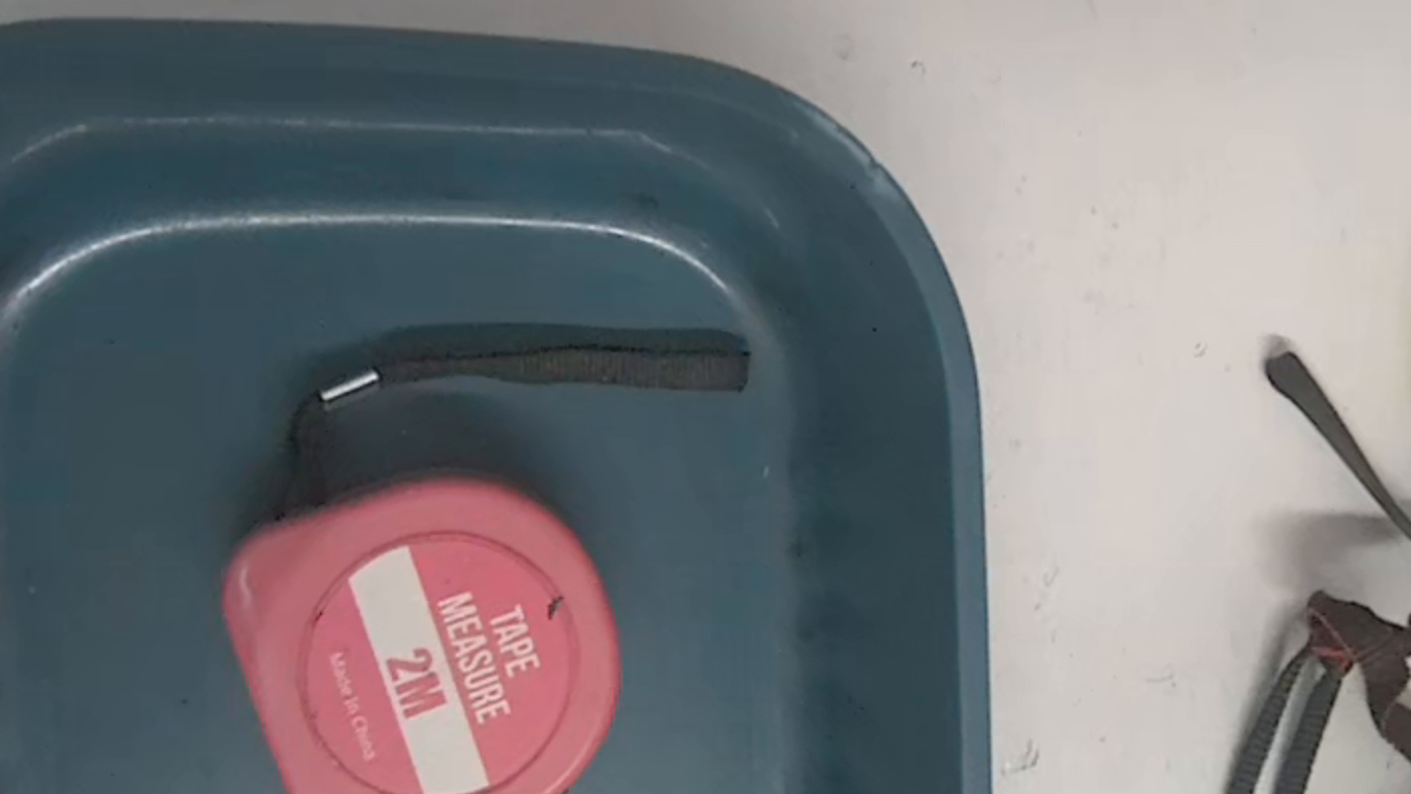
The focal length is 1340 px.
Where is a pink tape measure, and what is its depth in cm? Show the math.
Location: (421, 622)
Endpoints: (260, 528), (619, 670)
Span in pixels = sqrt((619 - 260)^2 + (670 - 528)^2) = 386 px
Actual span: about 6.5 cm
Depth = focal length * actual span / span in pixels = 1340 * 6.5 / 386 = 22.6 cm
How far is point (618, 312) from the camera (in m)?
0.257
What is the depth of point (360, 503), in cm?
23.1
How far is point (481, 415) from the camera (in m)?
0.250
